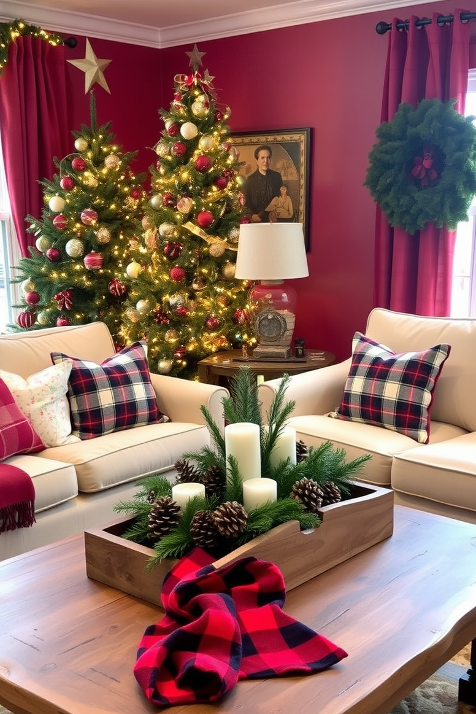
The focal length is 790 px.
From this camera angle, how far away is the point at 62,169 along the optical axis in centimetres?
470

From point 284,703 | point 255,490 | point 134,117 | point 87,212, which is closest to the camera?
point 284,703

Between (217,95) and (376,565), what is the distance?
12.7ft

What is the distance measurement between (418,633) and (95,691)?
71cm

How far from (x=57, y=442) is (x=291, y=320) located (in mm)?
1575

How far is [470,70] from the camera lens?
412 centimetres

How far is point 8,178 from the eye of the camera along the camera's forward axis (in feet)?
15.6

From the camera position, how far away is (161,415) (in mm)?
3636

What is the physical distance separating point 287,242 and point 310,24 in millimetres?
1566

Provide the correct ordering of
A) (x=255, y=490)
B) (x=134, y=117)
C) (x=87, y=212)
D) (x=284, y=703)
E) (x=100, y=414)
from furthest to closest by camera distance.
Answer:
(x=134, y=117) → (x=87, y=212) → (x=100, y=414) → (x=255, y=490) → (x=284, y=703)

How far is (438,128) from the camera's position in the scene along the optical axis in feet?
13.0

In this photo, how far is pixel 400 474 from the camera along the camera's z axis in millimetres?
3098

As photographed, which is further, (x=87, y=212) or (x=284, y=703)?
(x=87, y=212)

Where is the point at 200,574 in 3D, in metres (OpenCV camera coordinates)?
(-0.08, 0.48, 1.75)

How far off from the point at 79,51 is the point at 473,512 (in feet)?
12.6

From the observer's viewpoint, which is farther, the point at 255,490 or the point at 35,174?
the point at 35,174

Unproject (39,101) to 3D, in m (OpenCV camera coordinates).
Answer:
(-1.19, -1.53, 4.80)

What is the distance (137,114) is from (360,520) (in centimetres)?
416

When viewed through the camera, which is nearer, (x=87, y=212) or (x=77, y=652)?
(x=77, y=652)

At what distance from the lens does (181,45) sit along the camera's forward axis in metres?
5.44

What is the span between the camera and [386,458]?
315cm

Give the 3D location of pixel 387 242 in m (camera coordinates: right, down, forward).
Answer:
(0.83, -0.64, 4.42)

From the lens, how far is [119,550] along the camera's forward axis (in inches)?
76.6
